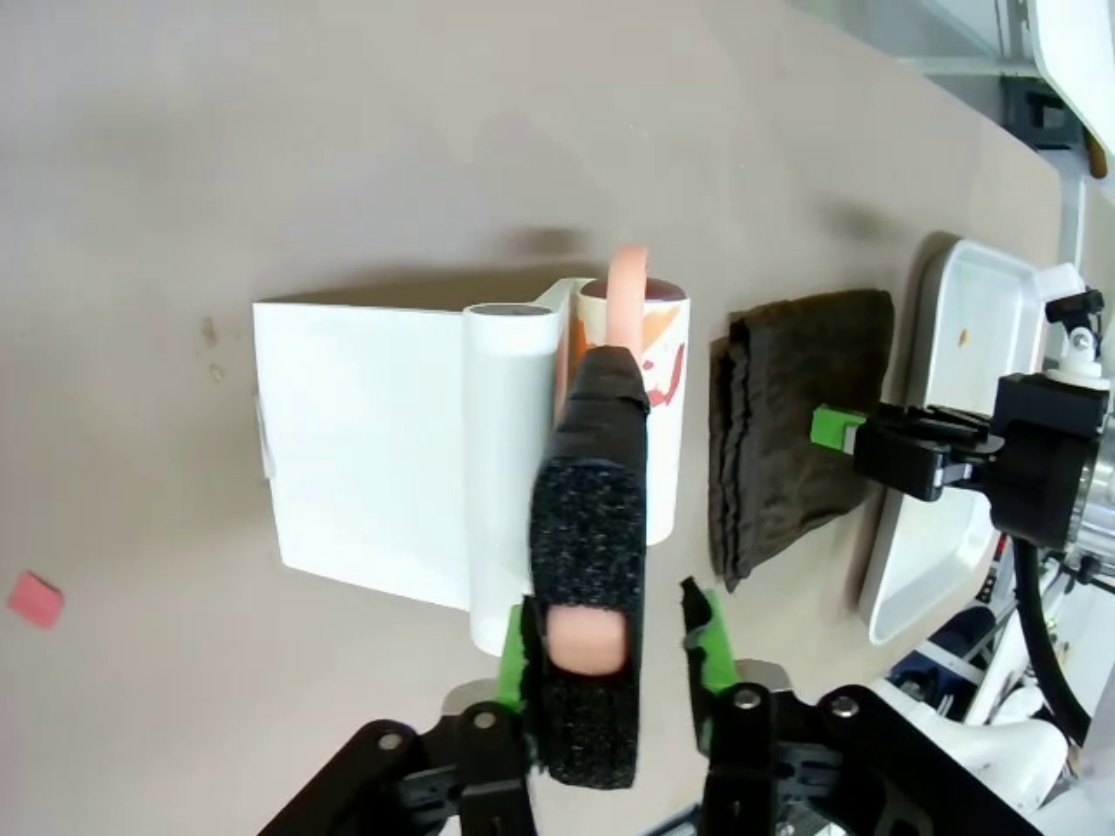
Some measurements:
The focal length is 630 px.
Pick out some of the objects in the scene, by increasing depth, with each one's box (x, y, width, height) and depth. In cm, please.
- white paper roll: [463, 305, 101, 350], 15.9 cm
- pink eraser: [7, 571, 57, 58], 17.6 cm
- dark brown folded cloth: [709, 291, 185, 299], 33.2 cm
- white plastic tray: [859, 240, 225, 404], 50.0 cm

